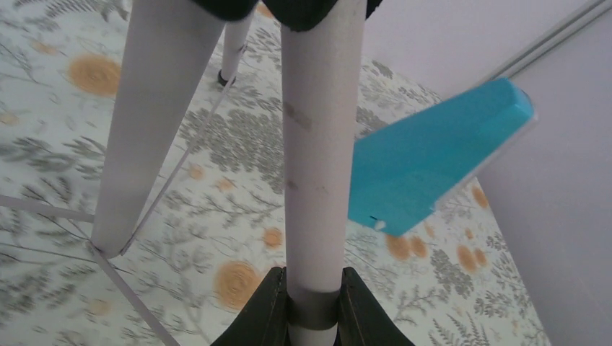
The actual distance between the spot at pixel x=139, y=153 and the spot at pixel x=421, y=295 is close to 14.2 inches.
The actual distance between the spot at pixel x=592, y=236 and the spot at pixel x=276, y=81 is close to 22.0 inches.
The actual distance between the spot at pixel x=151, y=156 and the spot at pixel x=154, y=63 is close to 1.6 inches.
